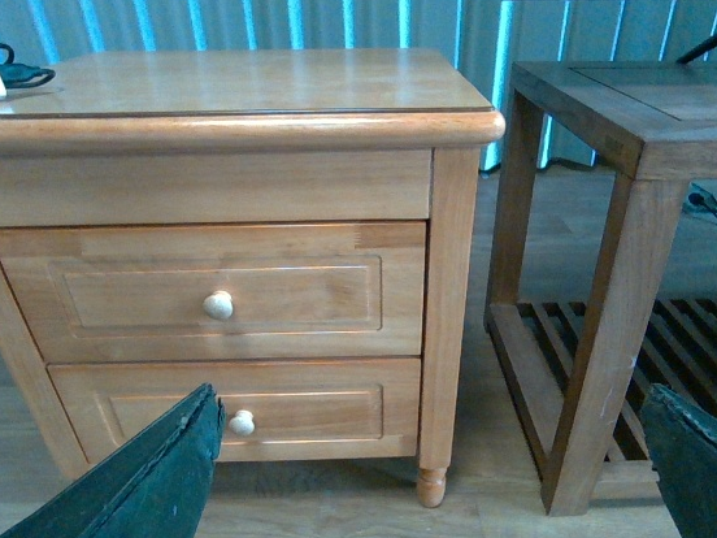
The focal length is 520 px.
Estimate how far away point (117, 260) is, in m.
0.44
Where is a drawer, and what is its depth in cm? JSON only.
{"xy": [308, 290], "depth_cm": 46.8}
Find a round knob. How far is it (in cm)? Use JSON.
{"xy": [218, 303], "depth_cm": 45.3}
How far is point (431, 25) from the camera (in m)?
1.46
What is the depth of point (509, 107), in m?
0.77
